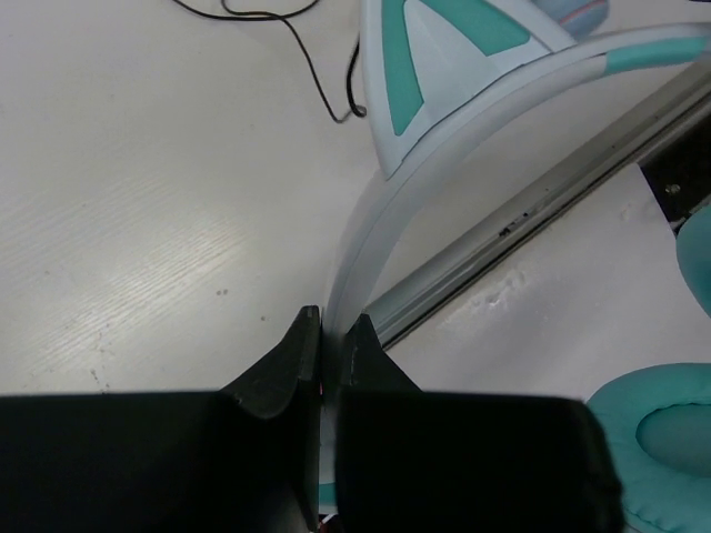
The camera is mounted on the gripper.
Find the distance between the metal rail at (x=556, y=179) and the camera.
44.0 cm

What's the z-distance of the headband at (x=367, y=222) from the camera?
11.1 cm

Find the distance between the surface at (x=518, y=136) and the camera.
42.7 cm

